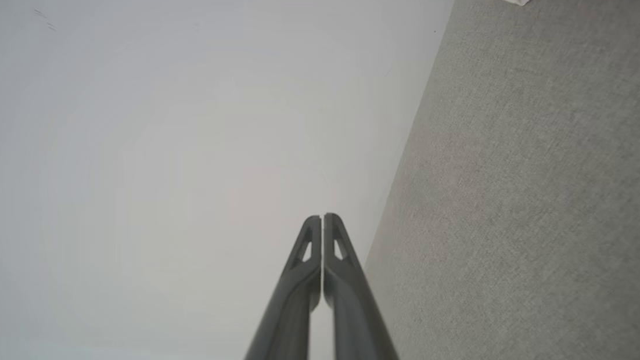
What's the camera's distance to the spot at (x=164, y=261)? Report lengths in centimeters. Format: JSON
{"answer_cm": 71.4}
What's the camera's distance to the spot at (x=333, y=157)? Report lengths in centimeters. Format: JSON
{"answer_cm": 62.1}
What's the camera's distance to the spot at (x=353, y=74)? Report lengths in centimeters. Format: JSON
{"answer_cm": 53.7}
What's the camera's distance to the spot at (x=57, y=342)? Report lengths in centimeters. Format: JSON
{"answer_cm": 79.9}
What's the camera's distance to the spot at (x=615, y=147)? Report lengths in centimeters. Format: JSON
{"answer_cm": 13.3}
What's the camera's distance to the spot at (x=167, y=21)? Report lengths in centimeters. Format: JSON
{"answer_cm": 46.5}
